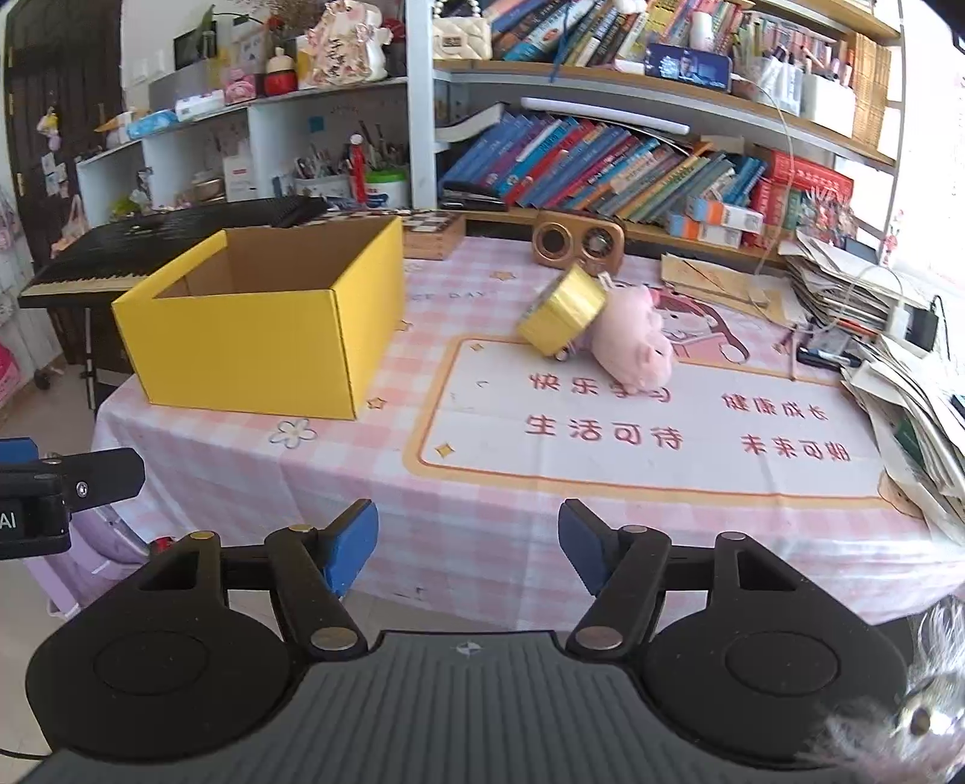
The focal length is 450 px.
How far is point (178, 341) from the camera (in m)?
0.333
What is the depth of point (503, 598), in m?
0.371
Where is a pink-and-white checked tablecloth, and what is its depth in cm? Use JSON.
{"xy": [483, 518], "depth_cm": 31.1}
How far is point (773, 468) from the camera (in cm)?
32.0
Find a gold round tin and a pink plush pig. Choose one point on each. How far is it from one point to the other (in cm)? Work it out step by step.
Gold round tin: pixel (562, 312), depth ≈ 39.4 cm
Pink plush pig: pixel (633, 349), depth ≈ 38.1 cm
Gap in the image plane ≈ 7.1 cm
Depth gap = 39.4 − 38.1 = 1.3 cm
Distance = √(gap in the image plane² + depth gap²) = √(7.1² + 1.3²) = 7.2 cm
